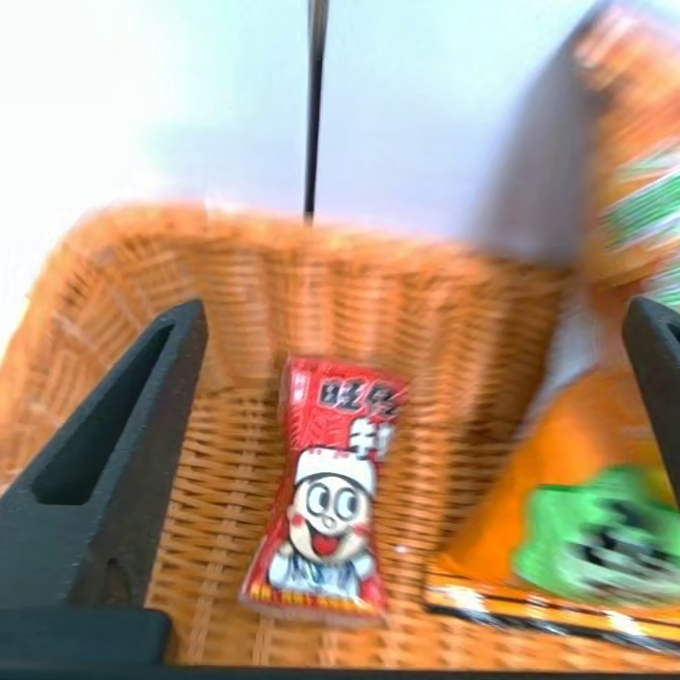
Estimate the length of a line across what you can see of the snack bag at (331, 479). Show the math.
Real span ≈ 9.0 cm
Opposite edges: (310, 618), (350, 364)
Span in the image = √((350 − 310)² + (618 − 364)²) = 257 px
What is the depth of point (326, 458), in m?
0.209
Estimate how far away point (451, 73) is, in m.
0.166
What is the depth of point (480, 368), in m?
0.247
